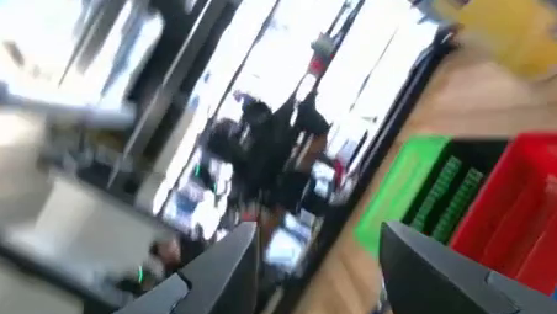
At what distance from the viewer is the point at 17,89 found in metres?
3.46

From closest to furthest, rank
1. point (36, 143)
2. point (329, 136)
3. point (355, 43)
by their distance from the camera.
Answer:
point (329, 136) < point (36, 143) < point (355, 43)

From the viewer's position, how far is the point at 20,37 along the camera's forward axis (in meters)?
3.48

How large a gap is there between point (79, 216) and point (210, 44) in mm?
2207

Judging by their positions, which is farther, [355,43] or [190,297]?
[355,43]

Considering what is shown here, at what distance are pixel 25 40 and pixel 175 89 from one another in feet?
4.54

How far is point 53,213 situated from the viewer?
4049mm

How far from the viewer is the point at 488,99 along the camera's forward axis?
0.51m

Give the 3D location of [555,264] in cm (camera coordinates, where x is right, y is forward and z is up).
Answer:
(19.6, 27.2, -7.6)

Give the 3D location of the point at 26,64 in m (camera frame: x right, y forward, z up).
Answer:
(-2.231, 3.636, 0.816)

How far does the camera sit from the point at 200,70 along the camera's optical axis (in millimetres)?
4339

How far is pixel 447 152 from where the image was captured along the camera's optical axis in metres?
0.42

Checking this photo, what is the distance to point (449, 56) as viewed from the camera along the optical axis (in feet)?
2.44

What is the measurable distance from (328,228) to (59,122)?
392.8 centimetres

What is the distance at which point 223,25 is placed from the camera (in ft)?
14.10

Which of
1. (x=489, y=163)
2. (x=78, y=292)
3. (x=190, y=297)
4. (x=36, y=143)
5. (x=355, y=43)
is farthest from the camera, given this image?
(x=355, y=43)

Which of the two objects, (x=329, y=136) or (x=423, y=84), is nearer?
(x=329, y=136)

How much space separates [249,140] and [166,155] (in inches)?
154.80

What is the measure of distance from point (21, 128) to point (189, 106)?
5.100 feet

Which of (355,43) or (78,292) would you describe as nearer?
(78,292)

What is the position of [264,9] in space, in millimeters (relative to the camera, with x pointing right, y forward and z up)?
(-143, 4271, 1539)

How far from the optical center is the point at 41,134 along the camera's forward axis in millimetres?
3811

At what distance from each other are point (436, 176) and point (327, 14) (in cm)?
417.7
